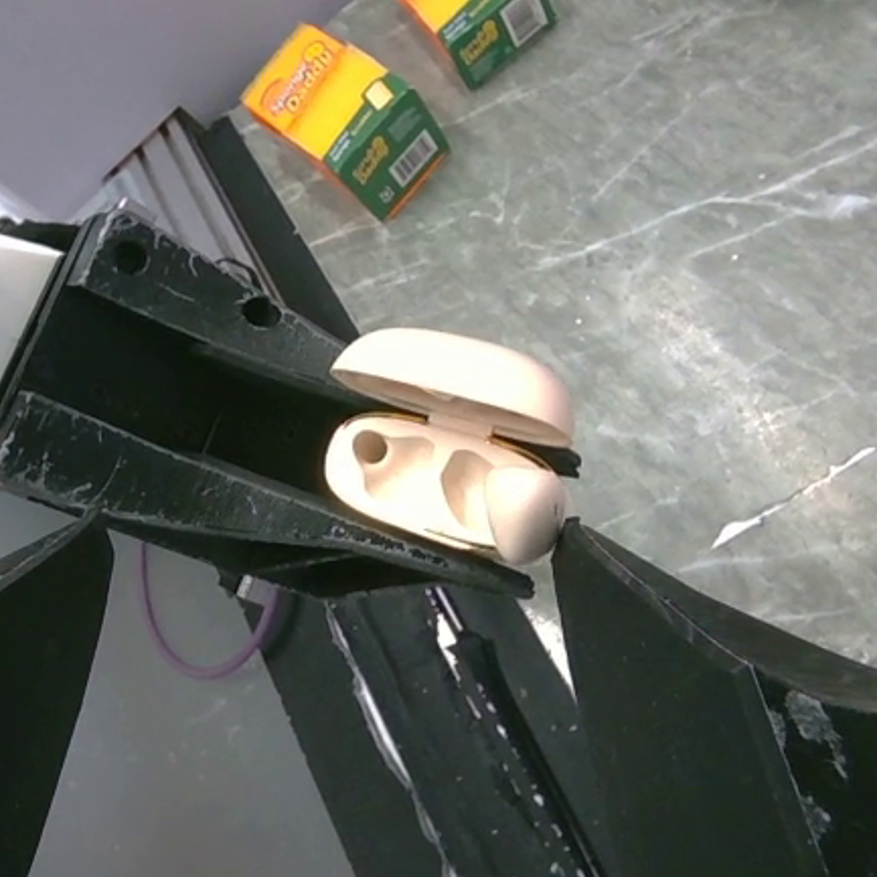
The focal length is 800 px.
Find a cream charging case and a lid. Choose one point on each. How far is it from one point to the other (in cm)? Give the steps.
Cream charging case: pixel (412, 466), depth ≈ 17.4 cm
Lid: pixel (430, 373), depth ≈ 15.6 cm
Offset across the image ≈ 1.9 cm
Depth offset = 17.4 - 15.6 = 1.8 cm
Total distance = √(offset across the image² + depth offset²) = √(1.9² + 1.8²) = 2.6 cm
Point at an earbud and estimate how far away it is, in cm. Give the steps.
Position in the image: (525, 497)
Edge pixels: (487, 515), (564, 515)
Size in the image = 564 - 487 = 77 px
Physical size ≈ 1.5 cm
Distance from the camera = focal length · physical size / size in the image = 800 · 1.5 / 77 = 15.6 cm
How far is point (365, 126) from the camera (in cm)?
50.2
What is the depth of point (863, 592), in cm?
36.7
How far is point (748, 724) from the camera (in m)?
0.075
